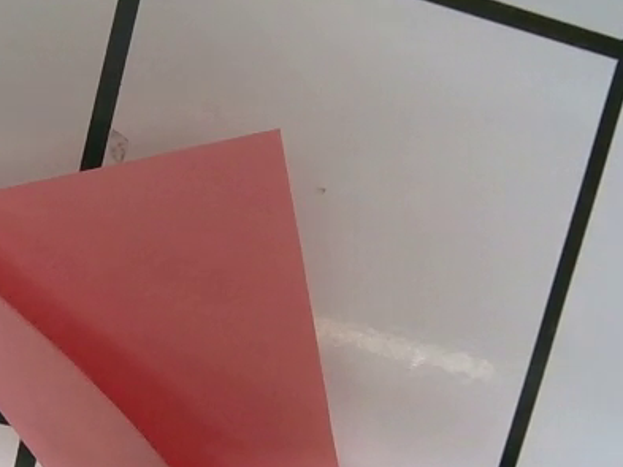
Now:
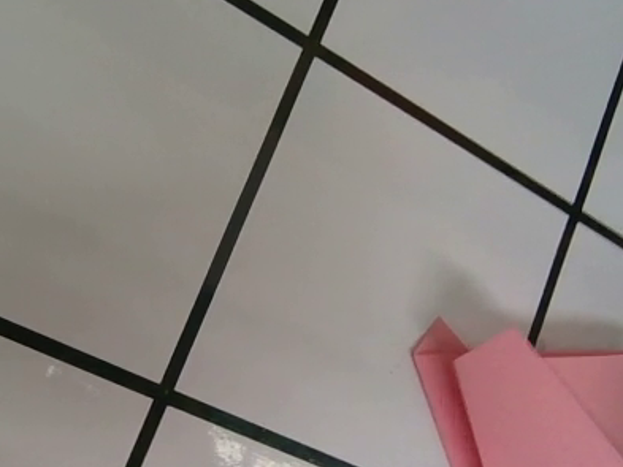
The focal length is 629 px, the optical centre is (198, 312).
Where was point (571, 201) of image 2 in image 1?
out of view
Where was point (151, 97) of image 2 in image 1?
out of view
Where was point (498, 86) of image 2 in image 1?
out of view
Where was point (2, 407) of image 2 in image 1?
out of view
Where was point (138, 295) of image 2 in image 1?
out of view
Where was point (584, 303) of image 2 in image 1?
[195, 57]
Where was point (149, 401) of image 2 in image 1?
out of view
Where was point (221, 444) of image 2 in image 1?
out of view
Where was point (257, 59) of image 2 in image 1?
out of view
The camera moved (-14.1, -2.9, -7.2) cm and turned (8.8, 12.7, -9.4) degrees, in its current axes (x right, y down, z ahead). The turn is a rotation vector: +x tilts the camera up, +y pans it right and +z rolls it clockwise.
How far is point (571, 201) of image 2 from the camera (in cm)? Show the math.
Same point in image 1: out of view, so can't triangulate
Depth ~ 19.3 cm
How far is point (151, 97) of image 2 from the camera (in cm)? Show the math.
Same point in image 1: out of view, so can't triangulate
Depth ~ 15.4 cm
